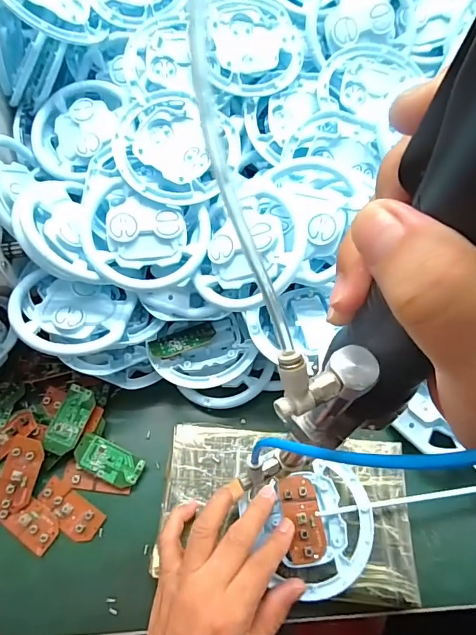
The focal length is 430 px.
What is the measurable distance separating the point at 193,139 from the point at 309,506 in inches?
12.68

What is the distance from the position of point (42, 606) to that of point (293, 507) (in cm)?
21.3

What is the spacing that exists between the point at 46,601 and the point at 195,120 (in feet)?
1.37

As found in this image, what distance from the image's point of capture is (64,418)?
38.8cm

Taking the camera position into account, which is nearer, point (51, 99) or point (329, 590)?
point (329, 590)

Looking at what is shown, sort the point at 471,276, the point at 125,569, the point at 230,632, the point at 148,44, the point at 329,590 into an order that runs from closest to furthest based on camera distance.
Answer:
1. the point at 471,276
2. the point at 230,632
3. the point at 329,590
4. the point at 125,569
5. the point at 148,44

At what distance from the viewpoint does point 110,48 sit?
1.400 ft

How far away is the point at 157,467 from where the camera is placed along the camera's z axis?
39.0cm

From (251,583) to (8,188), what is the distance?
355mm

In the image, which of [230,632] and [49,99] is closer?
[230,632]

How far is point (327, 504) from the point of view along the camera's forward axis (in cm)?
34.5

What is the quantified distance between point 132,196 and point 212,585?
29.8cm

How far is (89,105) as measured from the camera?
0.41m

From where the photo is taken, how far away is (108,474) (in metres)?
0.38

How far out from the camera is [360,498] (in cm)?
34.0

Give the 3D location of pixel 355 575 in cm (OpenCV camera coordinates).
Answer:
(8.6, 18.9, 31.6)

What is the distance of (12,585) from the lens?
34.3cm

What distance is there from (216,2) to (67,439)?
41.6 cm

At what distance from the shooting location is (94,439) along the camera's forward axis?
385mm

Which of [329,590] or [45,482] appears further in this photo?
[45,482]

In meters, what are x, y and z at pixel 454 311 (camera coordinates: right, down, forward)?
(0.046, -0.001, 0.091)

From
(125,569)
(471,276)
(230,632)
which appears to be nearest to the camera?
(471,276)

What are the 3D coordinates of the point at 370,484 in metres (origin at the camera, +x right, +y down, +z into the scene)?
(0.112, 0.141, 0.363)
